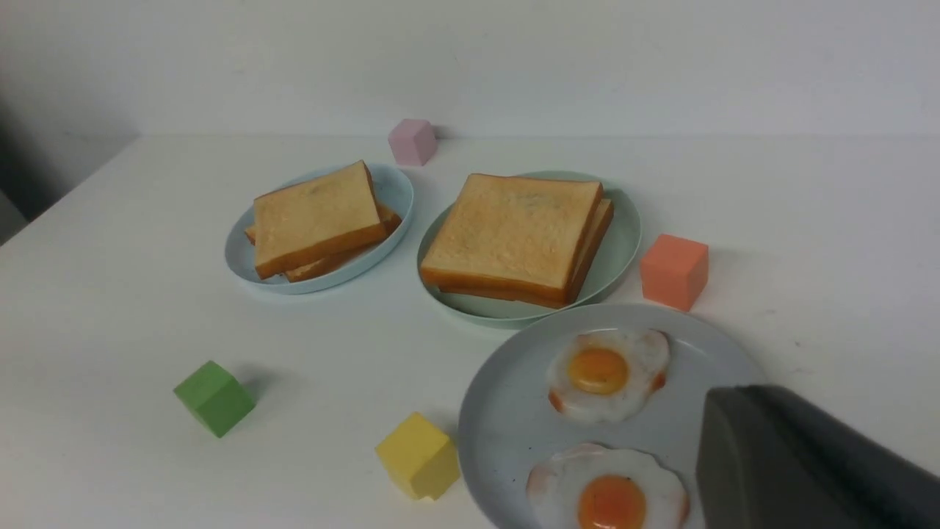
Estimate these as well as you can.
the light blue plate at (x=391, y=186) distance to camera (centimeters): 68.6
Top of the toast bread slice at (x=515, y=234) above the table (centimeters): 5.1
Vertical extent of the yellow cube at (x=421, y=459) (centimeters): 3.5
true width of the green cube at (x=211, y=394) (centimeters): 4.8
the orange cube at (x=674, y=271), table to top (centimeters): 3.7
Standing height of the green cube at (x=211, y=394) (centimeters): 4.3
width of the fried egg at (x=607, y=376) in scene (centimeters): 7.7
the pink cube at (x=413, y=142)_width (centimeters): 5.0
